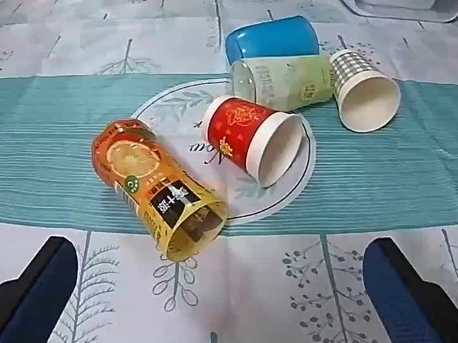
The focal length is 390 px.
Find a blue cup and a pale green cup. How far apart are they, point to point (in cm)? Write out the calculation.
Blue cup: pixel (272, 38), depth ≈ 44.6 cm
Pale green cup: pixel (281, 82), depth ≈ 38.9 cm
Offset across the image ≈ 6.1 cm
Depth offset = 44.6 − 38.9 = 5.7 cm
Total distance = √(offset across the image² + depth offset²) = √(6.1² + 5.7²) = 8.3 cm
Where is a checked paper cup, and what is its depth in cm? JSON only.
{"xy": [363, 90], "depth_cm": 39.5}
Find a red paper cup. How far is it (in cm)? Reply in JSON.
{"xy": [259, 139], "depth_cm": 32.5}
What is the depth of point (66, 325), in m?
0.265
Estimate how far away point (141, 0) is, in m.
0.629
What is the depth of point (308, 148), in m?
0.399
